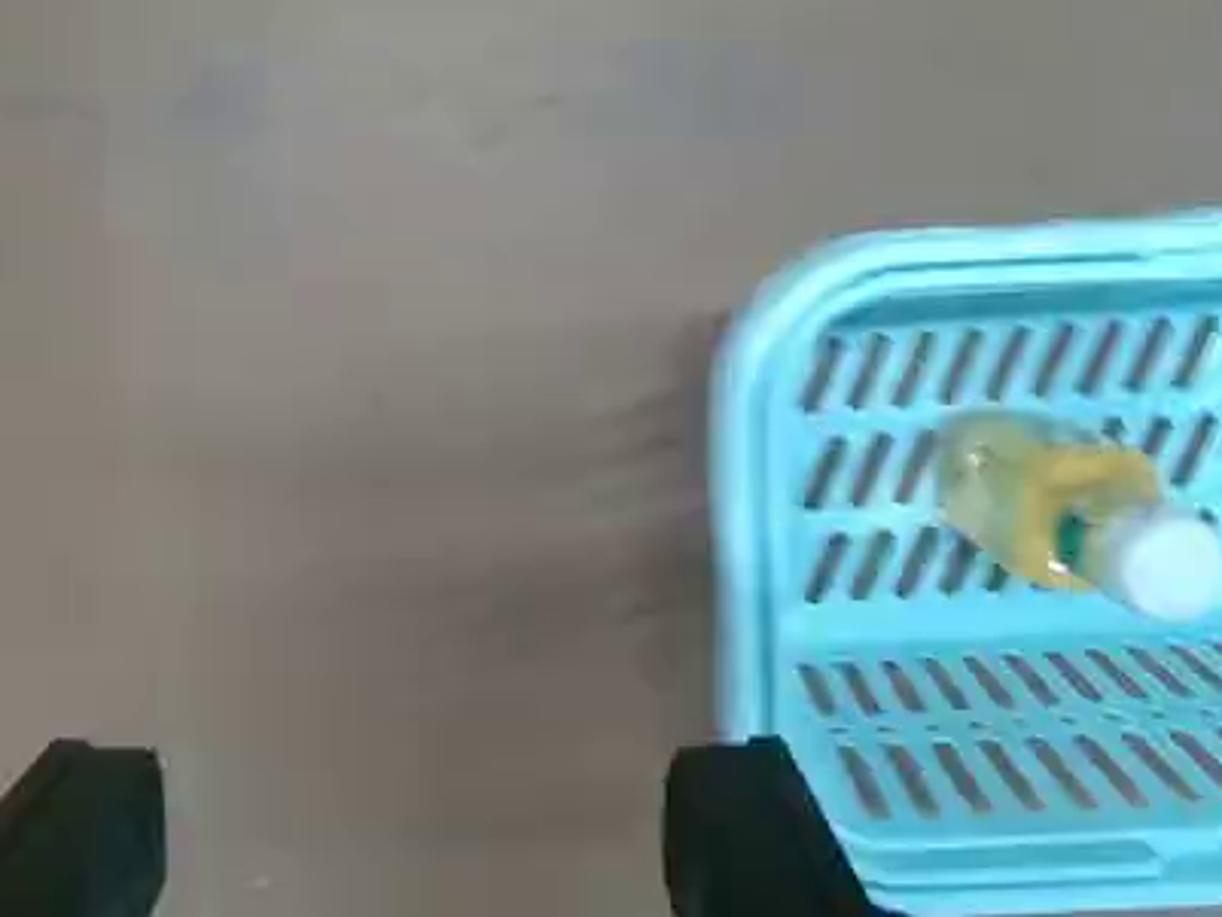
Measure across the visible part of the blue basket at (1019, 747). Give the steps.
Real size ≈ 23.3 cm
Edges: (1083, 222), (1104, 904)
Size in the image = √((1104 - 1083)² + (904 - 222)²) = 682 px
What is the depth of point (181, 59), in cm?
54.3
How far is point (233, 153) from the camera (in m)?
0.550
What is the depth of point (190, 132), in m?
0.549
